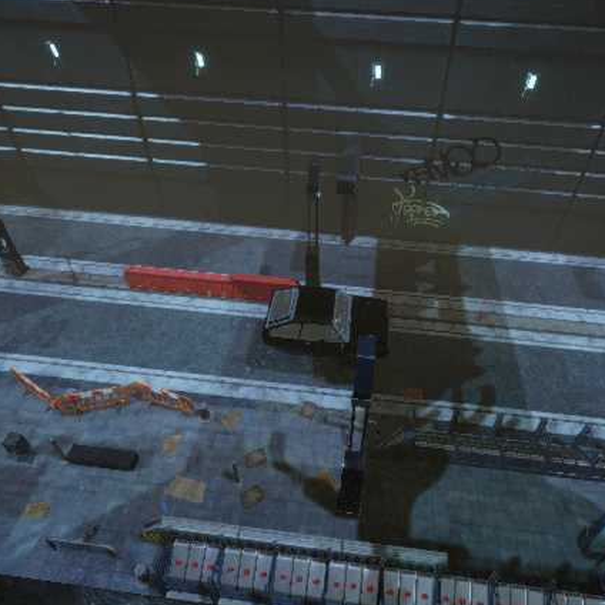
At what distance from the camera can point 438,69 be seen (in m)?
15.5

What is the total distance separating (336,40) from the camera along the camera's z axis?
1552 centimetres

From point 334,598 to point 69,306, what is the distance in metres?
13.7

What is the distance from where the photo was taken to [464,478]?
498 inches

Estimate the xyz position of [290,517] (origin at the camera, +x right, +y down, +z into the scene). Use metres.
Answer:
(-0.26, 5.46, 12.14)

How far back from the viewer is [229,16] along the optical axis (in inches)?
608

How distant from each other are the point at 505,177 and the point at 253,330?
11706mm

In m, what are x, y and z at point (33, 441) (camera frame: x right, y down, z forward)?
(-7.62, 3.91, 13.94)

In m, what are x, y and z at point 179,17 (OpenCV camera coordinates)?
(-4.29, -10.02, 15.76)

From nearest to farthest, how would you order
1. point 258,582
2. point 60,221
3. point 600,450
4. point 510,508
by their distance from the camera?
1. point 258,582
2. point 510,508
3. point 600,450
4. point 60,221

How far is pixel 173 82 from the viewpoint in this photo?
17.6 metres

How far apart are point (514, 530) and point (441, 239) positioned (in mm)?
12410

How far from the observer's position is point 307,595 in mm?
10594

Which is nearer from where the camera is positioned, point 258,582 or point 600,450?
point 258,582

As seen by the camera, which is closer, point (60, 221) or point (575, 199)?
point (575, 199)

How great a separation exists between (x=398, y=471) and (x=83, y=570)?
804 cm

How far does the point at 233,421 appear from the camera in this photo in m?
14.2

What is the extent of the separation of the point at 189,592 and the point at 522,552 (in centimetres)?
799

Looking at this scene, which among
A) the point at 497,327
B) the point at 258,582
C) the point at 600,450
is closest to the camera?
the point at 258,582

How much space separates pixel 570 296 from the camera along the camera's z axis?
58.4 feet

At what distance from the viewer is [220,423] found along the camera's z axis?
1416 cm

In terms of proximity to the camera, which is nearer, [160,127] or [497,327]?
[497,327]

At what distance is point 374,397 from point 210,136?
12.3 metres
